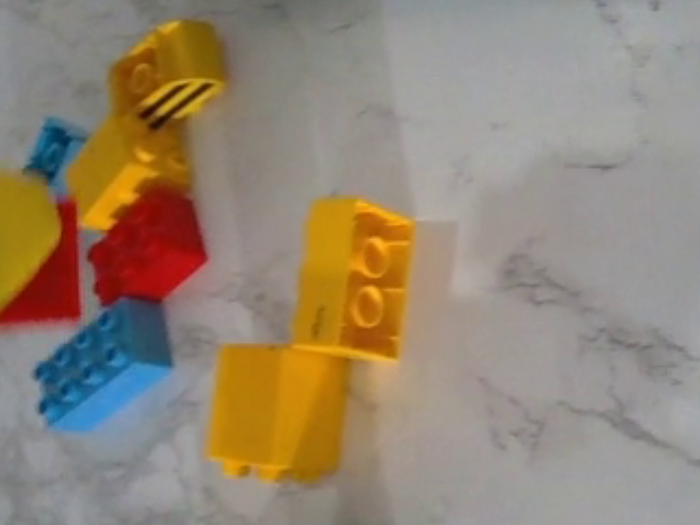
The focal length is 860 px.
[request] Compare the depth of the long blue brick seen at 117,357 and the small yellow plastic brick seen at 355,270. Which is farther?
[reply] I think the long blue brick.
[request] narrower than 0.6 inches, the long blue brick seen at 117,357? Yes or no?
[reply] no
[request] Estimate how far the long blue brick seen at 117,357 lies from the small yellow plastic brick seen at 355,270 in the physical scene.
[reply] About 5 inches.
